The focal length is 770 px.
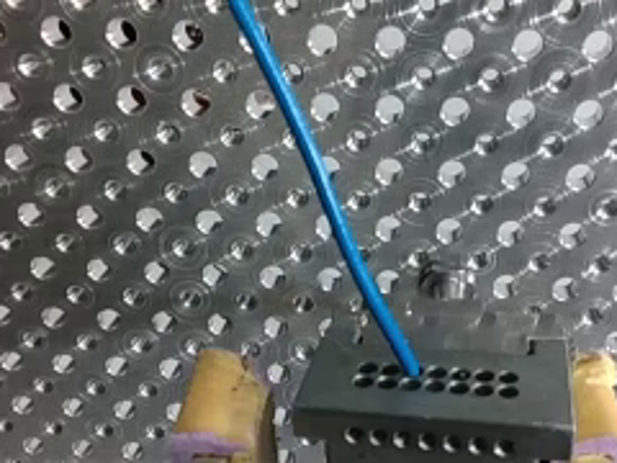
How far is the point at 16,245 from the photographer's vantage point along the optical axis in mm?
289

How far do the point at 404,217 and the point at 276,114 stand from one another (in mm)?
54

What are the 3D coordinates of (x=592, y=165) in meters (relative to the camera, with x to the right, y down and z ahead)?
(0.091, -0.021, 0.243)

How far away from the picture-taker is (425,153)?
0.250 metres

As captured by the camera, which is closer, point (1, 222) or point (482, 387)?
point (482, 387)

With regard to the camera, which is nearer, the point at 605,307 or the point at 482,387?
the point at 482,387

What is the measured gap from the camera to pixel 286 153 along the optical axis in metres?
0.257

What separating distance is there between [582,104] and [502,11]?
0.038 m

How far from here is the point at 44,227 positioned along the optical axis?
0.931 ft

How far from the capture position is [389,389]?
0.138 m

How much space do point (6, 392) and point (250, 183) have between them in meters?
0.138

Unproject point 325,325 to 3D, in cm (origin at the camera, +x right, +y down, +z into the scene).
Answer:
(0.6, 3.4, 28.1)

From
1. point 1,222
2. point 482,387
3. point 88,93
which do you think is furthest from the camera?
point 1,222

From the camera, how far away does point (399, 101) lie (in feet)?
0.801

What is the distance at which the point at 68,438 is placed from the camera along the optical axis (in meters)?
0.324

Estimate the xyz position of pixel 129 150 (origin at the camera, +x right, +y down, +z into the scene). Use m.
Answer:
(-0.059, -0.027, 0.266)

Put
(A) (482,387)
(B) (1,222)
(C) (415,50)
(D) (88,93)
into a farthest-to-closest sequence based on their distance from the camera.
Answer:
(B) (1,222), (D) (88,93), (C) (415,50), (A) (482,387)

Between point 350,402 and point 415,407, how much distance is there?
0.47 inches

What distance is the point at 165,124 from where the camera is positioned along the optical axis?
10.25 inches

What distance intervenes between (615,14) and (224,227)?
0.143 m

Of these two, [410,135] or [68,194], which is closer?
[410,135]

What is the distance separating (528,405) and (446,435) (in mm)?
15

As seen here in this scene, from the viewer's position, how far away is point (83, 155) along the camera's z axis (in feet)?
0.890
